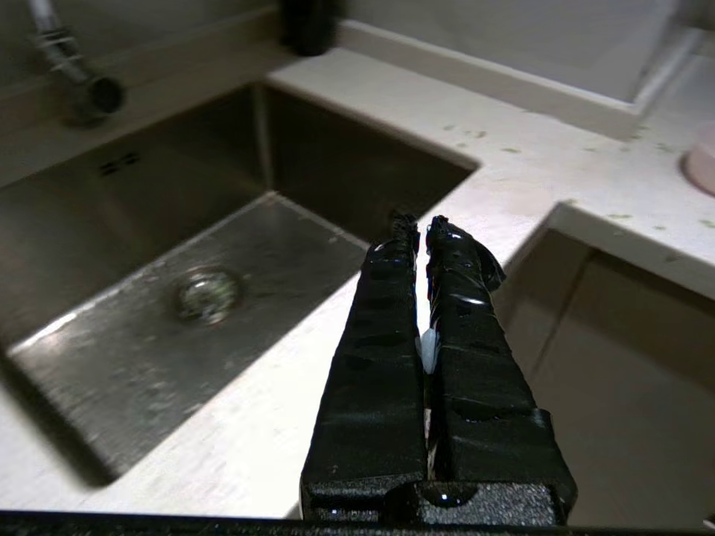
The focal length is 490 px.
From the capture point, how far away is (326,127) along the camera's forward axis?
0.724m

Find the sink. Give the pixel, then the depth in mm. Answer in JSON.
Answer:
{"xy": [138, 246], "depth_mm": 720}

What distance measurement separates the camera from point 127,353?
632mm

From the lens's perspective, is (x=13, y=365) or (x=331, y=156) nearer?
(x=13, y=365)

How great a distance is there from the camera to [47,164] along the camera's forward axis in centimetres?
58.0

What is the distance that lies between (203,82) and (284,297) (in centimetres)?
34.7

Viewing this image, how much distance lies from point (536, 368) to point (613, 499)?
0.288 metres

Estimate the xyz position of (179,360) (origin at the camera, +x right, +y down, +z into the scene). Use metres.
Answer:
(-0.228, 0.120, 0.628)

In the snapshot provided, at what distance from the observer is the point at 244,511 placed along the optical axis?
0.957 ft

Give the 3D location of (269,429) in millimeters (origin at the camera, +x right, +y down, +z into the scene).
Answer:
(-60, 113, 335)

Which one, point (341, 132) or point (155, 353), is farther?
point (341, 132)

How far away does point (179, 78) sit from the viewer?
739mm

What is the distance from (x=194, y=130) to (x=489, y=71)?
0.434 m

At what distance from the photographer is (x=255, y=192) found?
0.864 meters

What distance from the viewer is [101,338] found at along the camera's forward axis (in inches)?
25.51

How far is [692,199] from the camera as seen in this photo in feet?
1.762

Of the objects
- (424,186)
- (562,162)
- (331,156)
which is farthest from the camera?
(331,156)

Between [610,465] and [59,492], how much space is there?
29.81 inches
